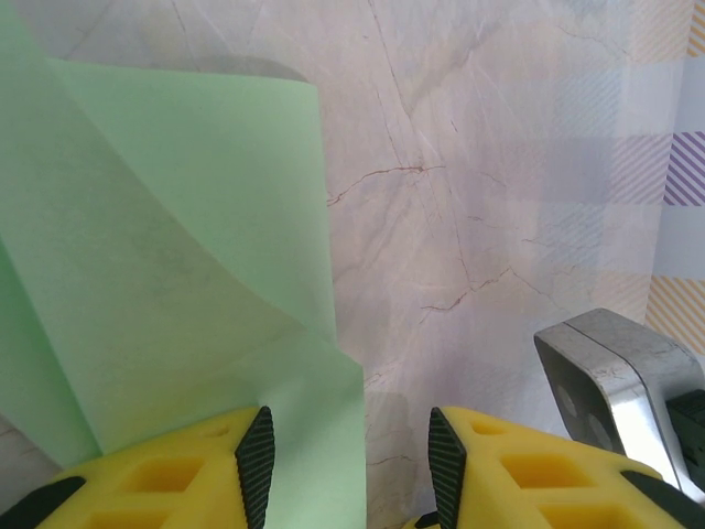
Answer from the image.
**Question:** For my depth test, please say which of point <637, 295> and point <302, 104> is the farther object. Tell me briefly.
**Answer:** That would be point <637, 295>.

**Question:** Please tell me the depth of the paper at pixel <165, 276> as seen from the camera. Answer in cm. Round it. Tell me briefly.
**Answer:** That's 8 centimeters.

**Question:** Need depth of point <285, 45> from the camera. Answer in cm. Round it. Tell me briefly.
**Answer:** Looks like 9 centimeters.

**Question:** Please compute the straight-line distance between point <272, 446> and the paper at pixel <165, 276>. Answer in cm. Round it. Tell me briefly.
**Answer:** Roughly 4 centimeters.

**Question:** How much is the distance from point <75, 352> to point <285, 45>, in cm? Round it. Tell me briefly.
**Answer:** Around 7 centimeters, point to point.

**Question:** Where along the depth axis is point <74, 173>, counting from the camera, in cm? Round it. Tell me briefly.
**Answer:** The camera is 6 centimeters from point <74, 173>.

